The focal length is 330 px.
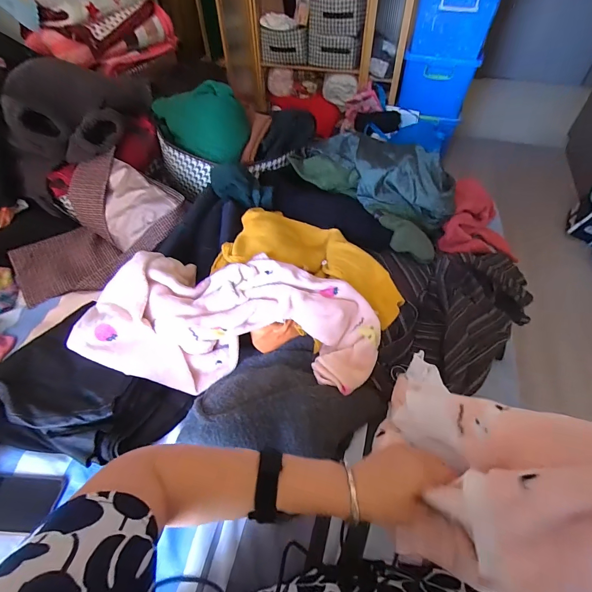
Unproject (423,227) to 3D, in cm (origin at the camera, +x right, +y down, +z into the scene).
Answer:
(30.5, -16.2, 78.8)

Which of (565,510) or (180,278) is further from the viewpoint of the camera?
(180,278)

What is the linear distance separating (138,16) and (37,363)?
1374 millimetres

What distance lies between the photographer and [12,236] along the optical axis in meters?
0.855

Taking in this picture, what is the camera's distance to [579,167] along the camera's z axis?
69.56 inches

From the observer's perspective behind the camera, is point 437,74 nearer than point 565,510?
No

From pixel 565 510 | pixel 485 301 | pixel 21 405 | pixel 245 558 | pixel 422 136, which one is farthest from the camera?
pixel 422 136

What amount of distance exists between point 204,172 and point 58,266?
0.411 meters

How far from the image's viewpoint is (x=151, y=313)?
1.875 ft

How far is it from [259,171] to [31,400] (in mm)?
656

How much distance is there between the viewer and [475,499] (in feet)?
0.945

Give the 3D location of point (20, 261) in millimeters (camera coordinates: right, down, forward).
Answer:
(-660, -84, 792)

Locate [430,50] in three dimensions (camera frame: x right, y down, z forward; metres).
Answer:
(0.660, -1.203, 1.619)

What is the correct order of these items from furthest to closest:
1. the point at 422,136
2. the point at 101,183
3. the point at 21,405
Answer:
the point at 422,136 > the point at 101,183 > the point at 21,405

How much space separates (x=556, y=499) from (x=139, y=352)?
0.554 metres

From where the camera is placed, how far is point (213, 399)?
1.742 feet

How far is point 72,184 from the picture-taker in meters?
0.807

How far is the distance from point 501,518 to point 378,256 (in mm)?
537

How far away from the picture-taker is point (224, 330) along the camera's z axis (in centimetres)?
56.5

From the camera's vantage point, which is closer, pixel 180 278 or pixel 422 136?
pixel 180 278

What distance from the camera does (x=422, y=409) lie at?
422mm

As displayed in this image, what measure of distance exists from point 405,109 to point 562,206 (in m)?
0.926

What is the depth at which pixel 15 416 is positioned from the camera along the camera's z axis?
1.649 feet
